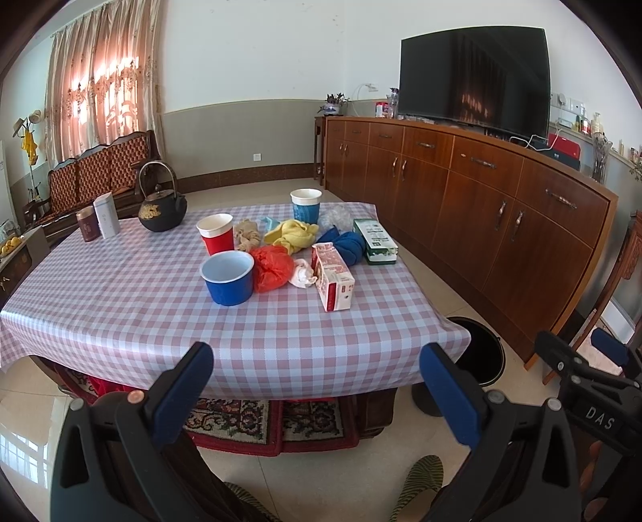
Query: Locate the yellow cloth with one point.
Result: x=291, y=235
Query: Is the spot at x=378, y=167 nearer the camera than the red cup is? True or false?
Result: False.
Query: What's the depth to the spot at x=164, y=328 in centimetres? Just the number.
Result: 30.2
Query: If I'm looking through this camera, how far away is the spot at x=437, y=261 in centimetres? Just the number.
Result: 118.3
